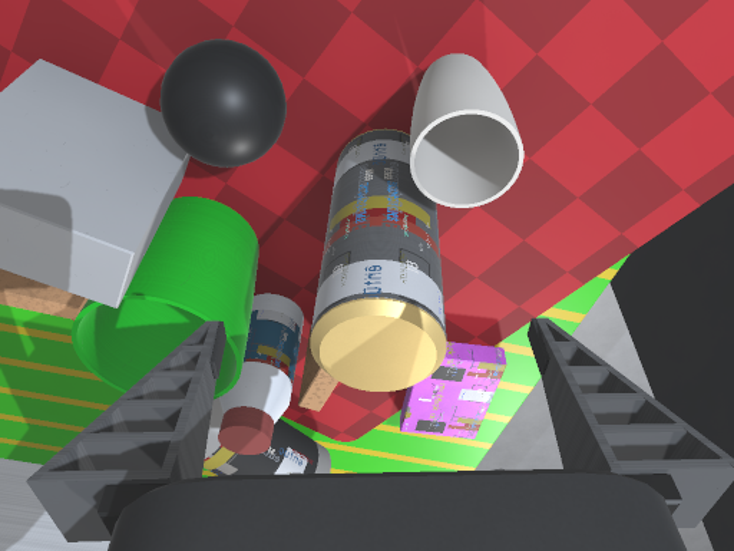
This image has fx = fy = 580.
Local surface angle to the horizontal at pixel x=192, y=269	86 degrees
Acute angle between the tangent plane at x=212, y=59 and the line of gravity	22 degrees
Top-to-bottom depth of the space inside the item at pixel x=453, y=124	2.7 inches
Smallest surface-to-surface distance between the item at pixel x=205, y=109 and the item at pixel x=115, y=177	0.3 inches
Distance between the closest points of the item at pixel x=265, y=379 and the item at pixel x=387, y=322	3.7 inches
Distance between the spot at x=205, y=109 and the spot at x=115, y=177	2.1 inches
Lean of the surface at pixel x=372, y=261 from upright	0 degrees
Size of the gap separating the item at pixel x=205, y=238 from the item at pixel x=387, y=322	2.2 inches
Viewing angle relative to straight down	42 degrees
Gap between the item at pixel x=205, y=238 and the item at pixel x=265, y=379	0.4 inches
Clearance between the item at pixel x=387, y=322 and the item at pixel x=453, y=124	0.4 inches
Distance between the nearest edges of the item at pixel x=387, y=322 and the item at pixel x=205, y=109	1.4 inches
